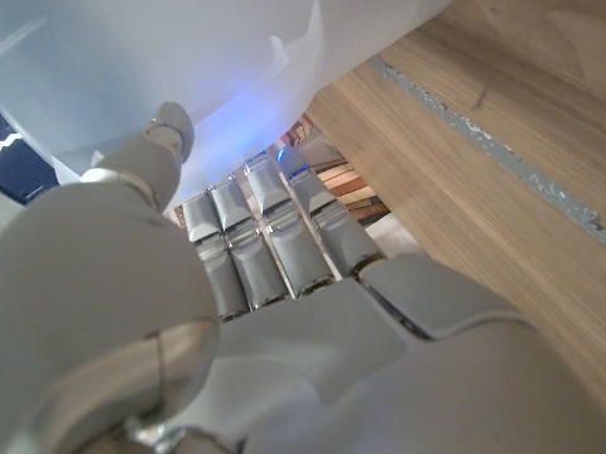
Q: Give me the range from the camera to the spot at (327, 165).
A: 62.0 centimeters.
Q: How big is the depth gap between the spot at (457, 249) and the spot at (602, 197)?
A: 19.8 centimeters.
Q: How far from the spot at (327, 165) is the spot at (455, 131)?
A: 34.0 centimeters.
